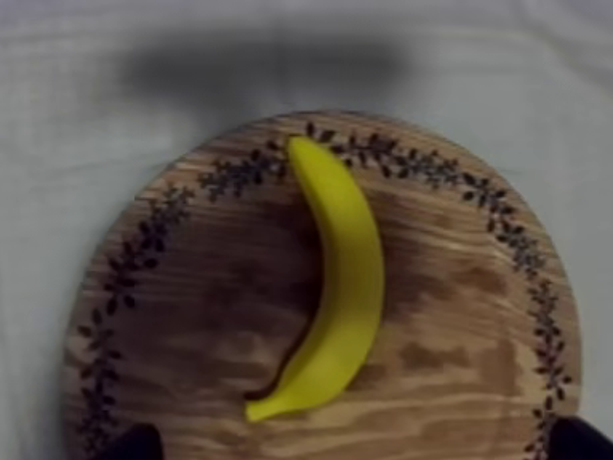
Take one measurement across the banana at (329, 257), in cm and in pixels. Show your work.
Physical size ~ 12.5 cm
Opposite edges: (306, 407), (344, 166)
Apparent size = sqrt((344 - 306)**2 + (407 - 166)**2) = 244 px
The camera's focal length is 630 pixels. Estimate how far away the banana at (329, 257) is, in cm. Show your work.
Distance = focal length * physical size / apparent size = 630 * 12.5 / 244 = 32.3 cm
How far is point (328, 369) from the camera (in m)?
0.316
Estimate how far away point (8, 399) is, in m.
0.291
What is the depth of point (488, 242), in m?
0.360
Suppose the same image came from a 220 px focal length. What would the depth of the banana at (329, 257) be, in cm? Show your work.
Distance = focal length * physical size / apparent size = 220 * 12.5 / 244 = 11.3 cm
